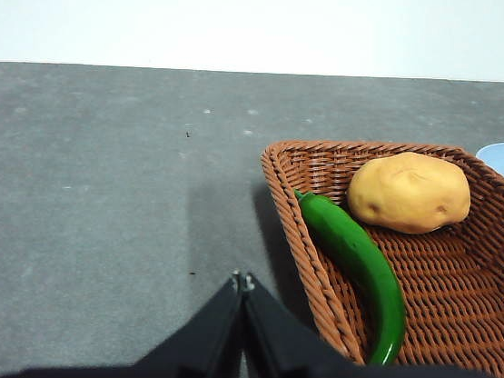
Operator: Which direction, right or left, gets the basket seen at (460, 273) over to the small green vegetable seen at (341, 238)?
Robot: Left.
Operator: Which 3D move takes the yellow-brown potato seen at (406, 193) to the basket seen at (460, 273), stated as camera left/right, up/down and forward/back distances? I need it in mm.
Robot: 41 mm to the right; 60 mm down; 1 mm forward.
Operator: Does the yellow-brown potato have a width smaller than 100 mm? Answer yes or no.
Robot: Yes.
